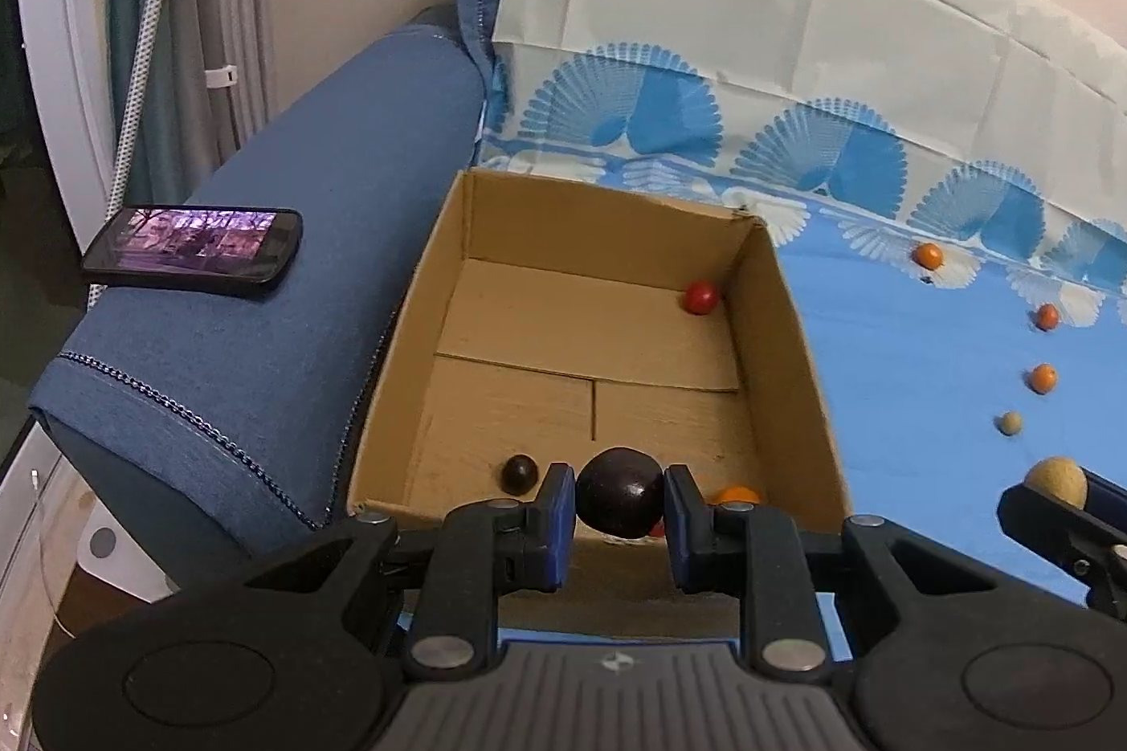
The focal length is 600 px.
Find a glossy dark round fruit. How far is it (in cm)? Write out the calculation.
Location: (622, 483)
Edges: (619, 447), (619, 536)
Size in pixels = 536 - 447 = 89 px
Physical size ≈ 2.3 cm
Distance = focal length × physical size / size in pixels = 600 × 2.3 / 89 = 15.5 cm
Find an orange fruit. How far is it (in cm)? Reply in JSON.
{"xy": [926, 255], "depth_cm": 77.6}
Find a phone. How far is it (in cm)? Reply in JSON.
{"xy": [234, 251], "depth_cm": 32.0}
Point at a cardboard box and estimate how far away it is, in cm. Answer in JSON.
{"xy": [542, 335], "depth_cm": 52.8}
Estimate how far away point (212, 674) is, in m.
0.047
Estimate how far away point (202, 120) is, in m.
0.697
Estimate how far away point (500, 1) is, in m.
0.686
